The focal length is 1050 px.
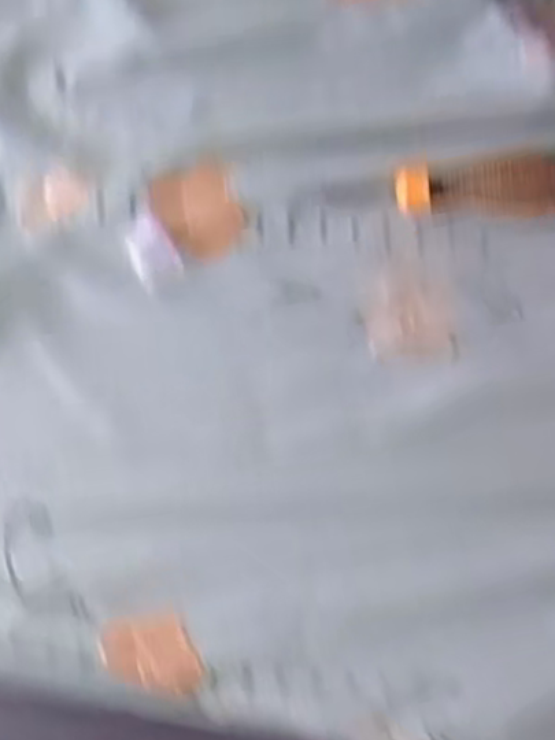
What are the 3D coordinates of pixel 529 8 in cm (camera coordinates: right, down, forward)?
(15.5, -22.2, 63.4)

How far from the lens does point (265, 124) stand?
2.124ft

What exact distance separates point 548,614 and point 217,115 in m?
0.359

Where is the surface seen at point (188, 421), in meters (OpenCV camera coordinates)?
(-0.054, 0.031, 0.638)

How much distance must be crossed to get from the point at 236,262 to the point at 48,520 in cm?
19.4

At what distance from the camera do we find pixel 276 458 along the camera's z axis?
636mm

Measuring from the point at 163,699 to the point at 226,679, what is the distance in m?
0.038

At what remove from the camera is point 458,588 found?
615mm

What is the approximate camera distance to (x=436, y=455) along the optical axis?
62.9cm

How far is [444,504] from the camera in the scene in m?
0.624

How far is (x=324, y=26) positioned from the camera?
657 mm

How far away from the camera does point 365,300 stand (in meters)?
0.647

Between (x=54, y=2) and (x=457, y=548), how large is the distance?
17.02 inches

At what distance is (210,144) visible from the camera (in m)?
0.646

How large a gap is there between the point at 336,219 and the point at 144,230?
0.119 m

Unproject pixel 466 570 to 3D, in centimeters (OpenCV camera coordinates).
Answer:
(11.0, 11.7, 61.6)

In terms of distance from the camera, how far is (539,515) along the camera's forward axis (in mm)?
620

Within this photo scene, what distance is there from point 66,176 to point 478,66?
0.877 ft
